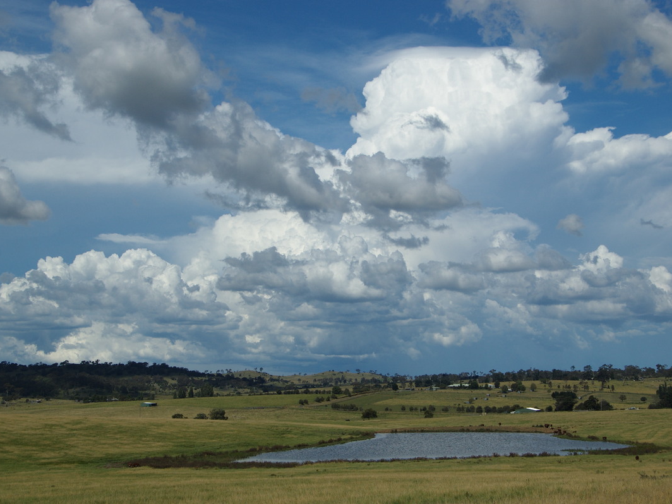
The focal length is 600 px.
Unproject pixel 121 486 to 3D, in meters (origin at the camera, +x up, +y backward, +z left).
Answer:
(-16.89, -43.55, 15.45)

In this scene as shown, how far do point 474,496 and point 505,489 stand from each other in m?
3.48

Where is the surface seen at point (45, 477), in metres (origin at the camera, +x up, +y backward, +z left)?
(-19.75, -53.01, 25.42)

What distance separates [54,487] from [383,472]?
2530 centimetres

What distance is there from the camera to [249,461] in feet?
227

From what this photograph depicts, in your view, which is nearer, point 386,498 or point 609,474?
point 386,498

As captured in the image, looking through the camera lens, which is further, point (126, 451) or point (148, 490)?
point (126, 451)

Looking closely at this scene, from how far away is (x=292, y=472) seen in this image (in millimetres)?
53728

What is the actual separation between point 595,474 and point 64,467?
52.2m

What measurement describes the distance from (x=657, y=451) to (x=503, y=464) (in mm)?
22018

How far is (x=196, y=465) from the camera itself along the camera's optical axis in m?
64.2

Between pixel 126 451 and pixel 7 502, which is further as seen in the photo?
pixel 126 451

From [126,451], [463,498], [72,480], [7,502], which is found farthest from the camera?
[126,451]

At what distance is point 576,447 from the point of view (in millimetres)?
77381

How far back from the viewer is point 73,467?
209 ft

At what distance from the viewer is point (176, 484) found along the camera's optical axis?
4338 centimetres

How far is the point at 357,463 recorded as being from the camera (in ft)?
202

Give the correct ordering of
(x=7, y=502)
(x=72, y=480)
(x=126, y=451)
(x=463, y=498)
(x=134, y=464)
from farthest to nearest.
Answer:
(x=126, y=451) > (x=134, y=464) > (x=72, y=480) > (x=7, y=502) > (x=463, y=498)

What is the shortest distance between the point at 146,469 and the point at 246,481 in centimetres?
1951

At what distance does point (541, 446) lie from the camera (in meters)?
79.2

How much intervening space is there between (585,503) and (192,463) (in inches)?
2033

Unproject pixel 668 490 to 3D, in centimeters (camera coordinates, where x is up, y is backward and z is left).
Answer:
(-1052, -2634, -1466)

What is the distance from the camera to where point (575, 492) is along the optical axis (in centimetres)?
2844
